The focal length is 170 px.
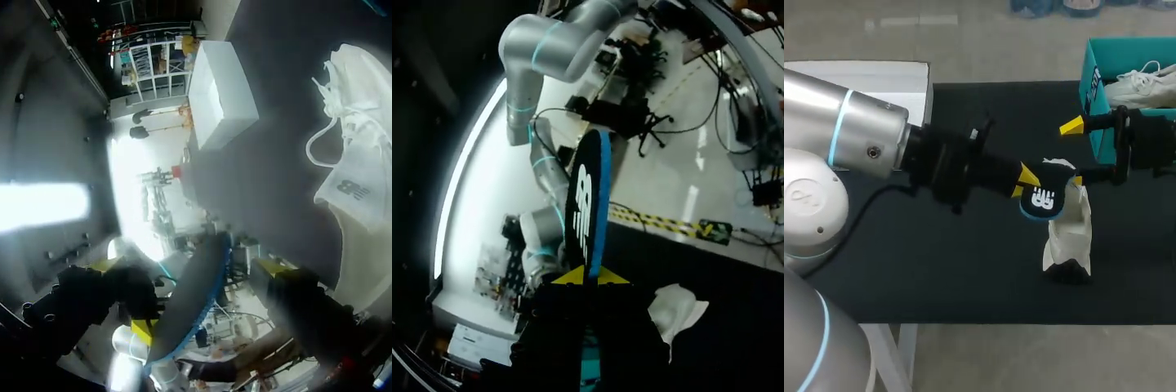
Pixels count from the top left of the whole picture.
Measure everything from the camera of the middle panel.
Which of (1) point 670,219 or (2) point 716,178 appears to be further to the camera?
(1) point 670,219

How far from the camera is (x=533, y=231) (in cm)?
38.6

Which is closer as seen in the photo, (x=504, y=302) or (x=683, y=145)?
(x=683, y=145)

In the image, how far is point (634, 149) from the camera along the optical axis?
247.6 cm

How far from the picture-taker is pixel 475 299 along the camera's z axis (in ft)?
8.506

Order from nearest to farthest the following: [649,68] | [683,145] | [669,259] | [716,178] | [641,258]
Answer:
[669,259] < [641,258] < [716,178] < [683,145] < [649,68]

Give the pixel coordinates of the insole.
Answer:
[587, 200]

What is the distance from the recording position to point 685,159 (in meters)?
1.437

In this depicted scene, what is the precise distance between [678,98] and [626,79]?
170.9cm

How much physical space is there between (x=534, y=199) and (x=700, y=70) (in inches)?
131.88

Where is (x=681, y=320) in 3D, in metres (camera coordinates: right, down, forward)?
(0.171, 0.228, 0.220)

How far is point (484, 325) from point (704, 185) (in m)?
4.813

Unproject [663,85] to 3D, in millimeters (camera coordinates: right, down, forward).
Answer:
(1235, -1833, 2239)

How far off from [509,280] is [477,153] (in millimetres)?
2317

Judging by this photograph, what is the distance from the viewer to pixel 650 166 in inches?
76.67

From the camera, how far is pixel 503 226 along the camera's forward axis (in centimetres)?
255.2

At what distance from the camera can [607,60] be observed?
10.125 feet

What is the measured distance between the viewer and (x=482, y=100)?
227.6 centimetres
